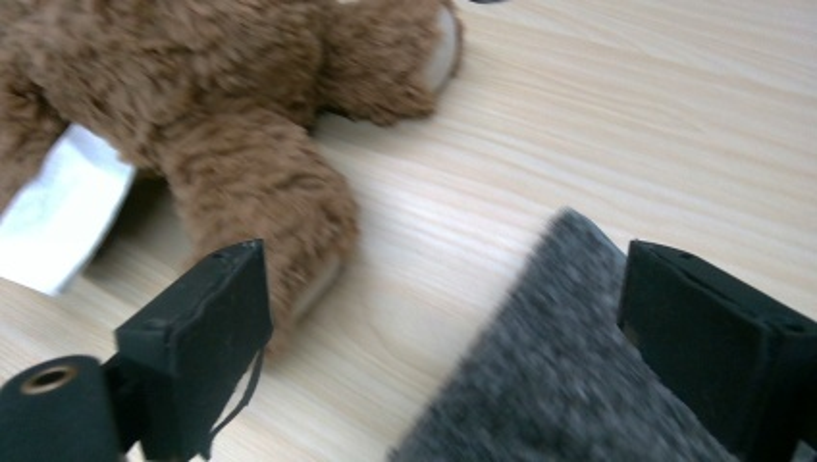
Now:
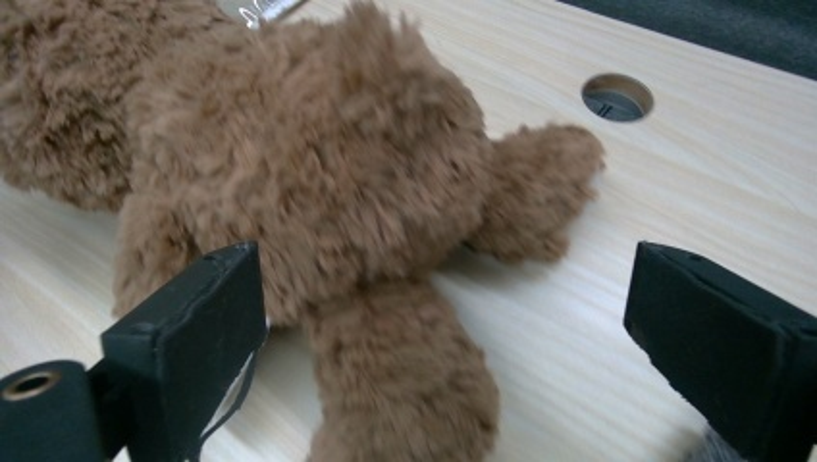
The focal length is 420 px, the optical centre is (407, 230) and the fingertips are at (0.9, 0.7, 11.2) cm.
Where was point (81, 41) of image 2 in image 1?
out of view
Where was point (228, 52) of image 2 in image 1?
out of view
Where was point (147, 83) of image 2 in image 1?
out of view
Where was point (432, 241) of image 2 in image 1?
[269, 58]
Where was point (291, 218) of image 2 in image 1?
[113, 26]
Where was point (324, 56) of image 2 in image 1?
out of view
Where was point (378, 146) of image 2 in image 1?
out of view
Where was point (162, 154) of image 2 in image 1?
out of view
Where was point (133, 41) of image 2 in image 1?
out of view
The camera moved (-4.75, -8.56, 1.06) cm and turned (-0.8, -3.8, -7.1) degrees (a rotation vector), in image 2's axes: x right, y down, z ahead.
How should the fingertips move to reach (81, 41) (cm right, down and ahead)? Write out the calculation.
Same point in image 1: out of view, so can't triangulate
Estimated depth ≈ 19.1 cm
Right of the camera ≈ -15.0 cm
Down from the camera ≈ -8.7 cm
From the fingertips = (right, down, depth) - fingertips = (-15.0, -8.7, 19.1) - (0.9, 0.7, 11.2) = (-15.9, -9.4, 7.9) cm
Is that point where the fingertips would close? no
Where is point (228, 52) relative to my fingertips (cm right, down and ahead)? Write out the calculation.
Same point in image 1: out of view, so can't triangulate
Estimated depth ≈ 16.9 cm
Right of the camera = (x - centre x) × depth / focal length = (228 - 407) × 16.9 / 420 = -7.2 cm
Down from the camera = (y - centre y) × depth / focal length = (52 - 230) × 16.9 / 420 = -7.2 cm
From the fingertips = (right, down, depth) - fingertips = (-7.2, -7.2, 16.9) - (0.9, 0.7, 11.2) = (-8.1, -7.9, 5.7) cm
Is that point where the fingertips would close? no
